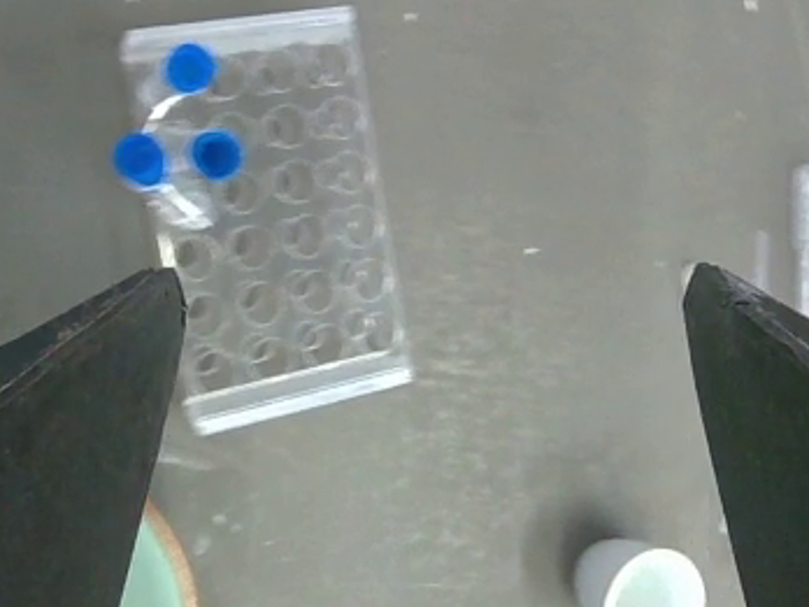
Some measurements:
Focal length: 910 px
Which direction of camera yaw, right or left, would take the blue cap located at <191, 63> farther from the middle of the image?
Right
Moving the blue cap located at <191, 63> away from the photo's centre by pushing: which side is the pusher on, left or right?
Right
